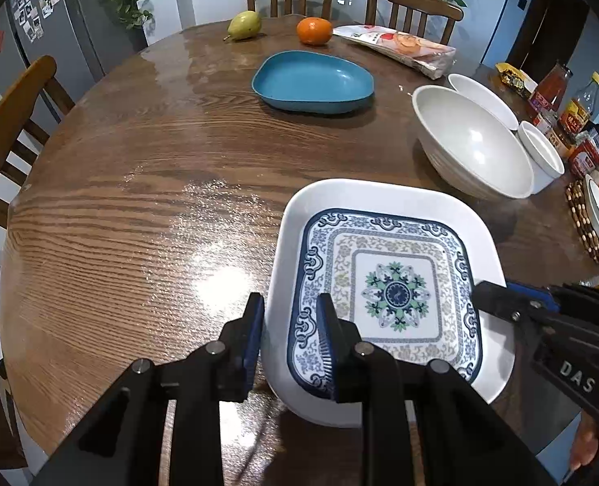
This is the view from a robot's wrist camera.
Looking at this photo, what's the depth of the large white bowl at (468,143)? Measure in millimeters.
about 216 millimeters

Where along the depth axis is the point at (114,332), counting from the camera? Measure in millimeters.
about 138 millimeters

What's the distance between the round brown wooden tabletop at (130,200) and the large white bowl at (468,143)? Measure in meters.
about 0.350 meters

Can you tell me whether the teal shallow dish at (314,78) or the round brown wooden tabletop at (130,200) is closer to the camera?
the round brown wooden tabletop

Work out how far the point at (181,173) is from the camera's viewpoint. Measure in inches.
about 7.8 inches

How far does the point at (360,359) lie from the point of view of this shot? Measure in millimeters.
about 72 millimeters

